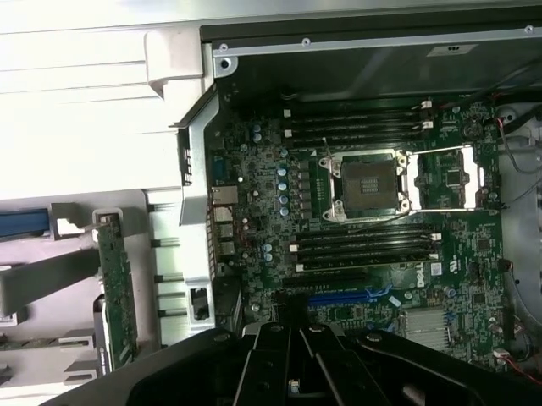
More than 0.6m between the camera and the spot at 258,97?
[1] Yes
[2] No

2

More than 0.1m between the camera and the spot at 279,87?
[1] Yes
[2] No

1

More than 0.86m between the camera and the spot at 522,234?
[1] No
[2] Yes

1

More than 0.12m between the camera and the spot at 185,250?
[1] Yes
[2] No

1

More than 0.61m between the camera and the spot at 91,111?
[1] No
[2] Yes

1

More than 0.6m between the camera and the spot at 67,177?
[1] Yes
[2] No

2

